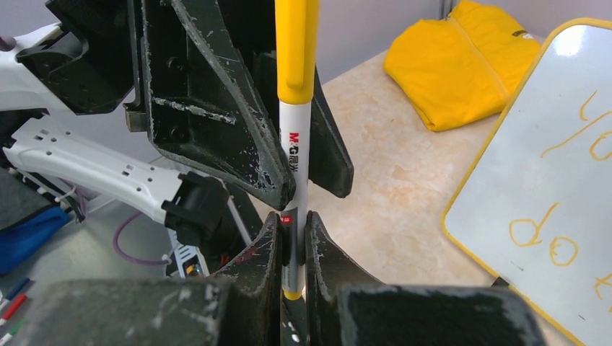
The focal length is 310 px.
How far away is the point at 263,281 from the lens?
71 mm

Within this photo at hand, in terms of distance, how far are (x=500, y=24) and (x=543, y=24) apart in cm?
11.9

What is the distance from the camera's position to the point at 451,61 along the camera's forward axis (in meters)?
0.61

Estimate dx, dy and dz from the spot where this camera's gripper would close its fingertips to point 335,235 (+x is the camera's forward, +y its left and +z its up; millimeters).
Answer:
(343, -51, -74)

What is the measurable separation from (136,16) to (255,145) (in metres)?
0.09

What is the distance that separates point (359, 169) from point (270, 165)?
1.536 ft

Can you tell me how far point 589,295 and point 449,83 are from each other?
0.41m

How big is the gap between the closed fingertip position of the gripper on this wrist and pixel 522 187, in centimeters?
31.5

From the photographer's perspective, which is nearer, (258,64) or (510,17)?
(258,64)

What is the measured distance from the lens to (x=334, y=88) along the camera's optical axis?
2.390ft

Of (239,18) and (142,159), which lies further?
(142,159)

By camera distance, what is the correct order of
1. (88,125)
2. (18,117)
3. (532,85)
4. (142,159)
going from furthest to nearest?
(142,159), (88,125), (18,117), (532,85)

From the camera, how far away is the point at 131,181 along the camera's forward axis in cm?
39.9

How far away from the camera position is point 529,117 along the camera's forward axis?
1.097ft

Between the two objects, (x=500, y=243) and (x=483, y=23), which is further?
(x=483, y=23)

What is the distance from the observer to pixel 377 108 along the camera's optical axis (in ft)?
2.13

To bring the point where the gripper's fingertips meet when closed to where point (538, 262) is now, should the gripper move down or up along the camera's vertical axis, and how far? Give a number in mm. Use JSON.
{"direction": "down", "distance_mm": 76}

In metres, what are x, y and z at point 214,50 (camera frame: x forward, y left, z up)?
(0.110, 0.032, 0.044)

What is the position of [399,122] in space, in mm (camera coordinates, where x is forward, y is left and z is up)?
(609, -182, 104)

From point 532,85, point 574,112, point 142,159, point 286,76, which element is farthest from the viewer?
point 142,159

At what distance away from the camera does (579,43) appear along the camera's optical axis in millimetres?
297

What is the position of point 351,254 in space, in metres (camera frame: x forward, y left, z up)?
(0.466, -0.067, -0.119)

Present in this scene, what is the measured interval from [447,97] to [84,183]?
1.954 ft

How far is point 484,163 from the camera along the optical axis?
0.38 metres

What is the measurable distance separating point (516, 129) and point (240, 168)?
34.9 centimetres

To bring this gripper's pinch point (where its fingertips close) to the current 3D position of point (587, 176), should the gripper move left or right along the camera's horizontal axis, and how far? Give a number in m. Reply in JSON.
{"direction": "right", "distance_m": 0.277}

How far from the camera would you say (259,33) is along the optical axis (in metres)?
0.14
